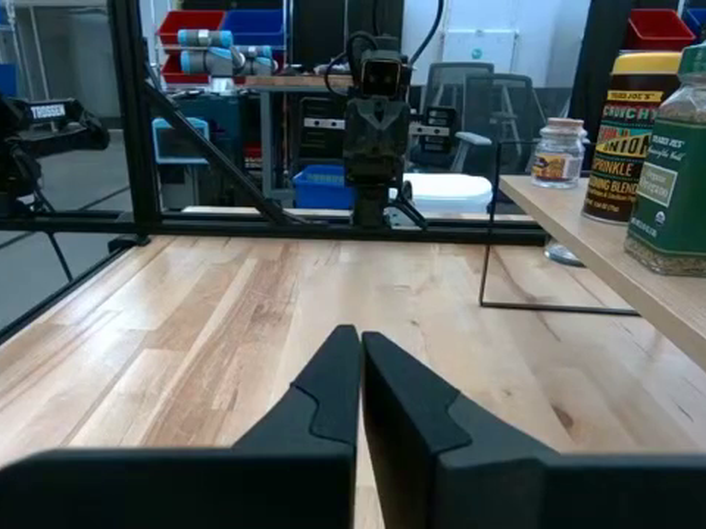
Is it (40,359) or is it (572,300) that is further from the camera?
(572,300)

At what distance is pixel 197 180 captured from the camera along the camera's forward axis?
9.011ft

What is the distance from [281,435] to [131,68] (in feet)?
2.46

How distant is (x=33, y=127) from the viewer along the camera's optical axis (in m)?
0.67

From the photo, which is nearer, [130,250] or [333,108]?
[333,108]

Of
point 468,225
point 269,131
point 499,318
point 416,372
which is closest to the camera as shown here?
point 416,372

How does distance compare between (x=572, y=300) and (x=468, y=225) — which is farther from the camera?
(x=468, y=225)

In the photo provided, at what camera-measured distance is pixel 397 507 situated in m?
0.08

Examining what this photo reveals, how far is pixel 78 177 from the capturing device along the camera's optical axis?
4.46 meters

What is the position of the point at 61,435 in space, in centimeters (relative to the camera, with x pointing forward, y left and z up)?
(32.3, 21.0, -12.3)

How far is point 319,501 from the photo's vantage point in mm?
35

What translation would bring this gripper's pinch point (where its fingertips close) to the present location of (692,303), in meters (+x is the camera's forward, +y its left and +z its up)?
(0.113, -0.149, 0.002)

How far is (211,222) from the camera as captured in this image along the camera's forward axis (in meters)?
0.78

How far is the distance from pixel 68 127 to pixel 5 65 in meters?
4.74

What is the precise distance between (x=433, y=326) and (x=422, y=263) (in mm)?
182

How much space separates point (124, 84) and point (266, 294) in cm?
39.6

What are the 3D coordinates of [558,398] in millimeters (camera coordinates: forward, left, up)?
(395, -164, -109)

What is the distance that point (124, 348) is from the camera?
43.4cm

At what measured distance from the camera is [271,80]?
2.52m

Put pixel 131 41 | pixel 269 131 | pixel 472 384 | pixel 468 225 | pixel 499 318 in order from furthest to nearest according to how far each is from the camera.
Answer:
pixel 269 131 > pixel 468 225 > pixel 131 41 > pixel 499 318 > pixel 472 384

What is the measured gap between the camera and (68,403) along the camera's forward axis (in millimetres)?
358

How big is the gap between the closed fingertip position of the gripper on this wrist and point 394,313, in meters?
0.42

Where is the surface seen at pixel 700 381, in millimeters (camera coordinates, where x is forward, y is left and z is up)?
(429, -298, -101)

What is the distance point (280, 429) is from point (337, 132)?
57.5 centimetres

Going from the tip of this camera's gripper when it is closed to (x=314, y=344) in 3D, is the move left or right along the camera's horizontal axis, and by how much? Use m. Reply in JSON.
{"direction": "left", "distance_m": 0.040}

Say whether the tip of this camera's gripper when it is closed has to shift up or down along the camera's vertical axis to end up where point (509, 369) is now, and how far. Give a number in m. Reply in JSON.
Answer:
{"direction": "down", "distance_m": 0.074}

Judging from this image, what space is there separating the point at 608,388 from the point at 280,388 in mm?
274
